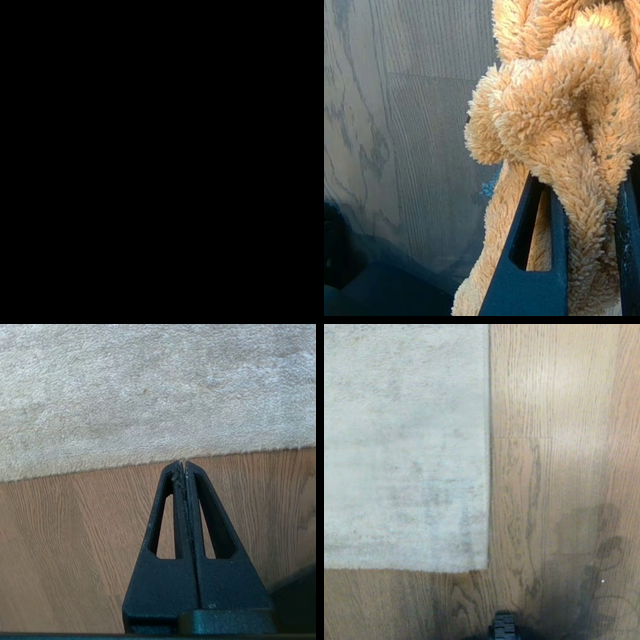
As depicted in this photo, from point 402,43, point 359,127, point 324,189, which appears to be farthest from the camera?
point 324,189

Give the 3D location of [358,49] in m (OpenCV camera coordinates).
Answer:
(-0.139, -0.124, 0.460)

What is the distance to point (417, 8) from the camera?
1.395ft

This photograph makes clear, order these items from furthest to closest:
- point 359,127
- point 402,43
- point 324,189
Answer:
point 324,189, point 359,127, point 402,43

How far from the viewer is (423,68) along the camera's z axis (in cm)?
45.1

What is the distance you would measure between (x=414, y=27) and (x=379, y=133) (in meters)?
0.140

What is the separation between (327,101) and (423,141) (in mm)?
124

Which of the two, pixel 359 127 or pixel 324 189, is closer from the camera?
pixel 359 127

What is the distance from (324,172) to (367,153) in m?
0.071

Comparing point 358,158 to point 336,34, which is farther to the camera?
point 358,158

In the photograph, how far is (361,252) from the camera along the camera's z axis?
58.3 centimetres

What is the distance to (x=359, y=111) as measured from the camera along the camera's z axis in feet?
1.611

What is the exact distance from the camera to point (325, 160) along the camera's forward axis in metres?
0.531

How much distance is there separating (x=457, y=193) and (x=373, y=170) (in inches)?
4.45

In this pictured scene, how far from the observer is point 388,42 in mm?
448

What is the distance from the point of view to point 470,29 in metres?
0.421

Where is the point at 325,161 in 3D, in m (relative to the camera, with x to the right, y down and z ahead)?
(-0.201, 0.005, 0.532)

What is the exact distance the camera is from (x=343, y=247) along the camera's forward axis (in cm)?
57.0

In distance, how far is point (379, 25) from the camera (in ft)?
1.450

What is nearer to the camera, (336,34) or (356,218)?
(336,34)

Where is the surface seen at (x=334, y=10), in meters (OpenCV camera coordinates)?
(-0.159, -0.162, 0.447)

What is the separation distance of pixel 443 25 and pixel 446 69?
48mm

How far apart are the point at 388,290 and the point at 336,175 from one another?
0.548 feet
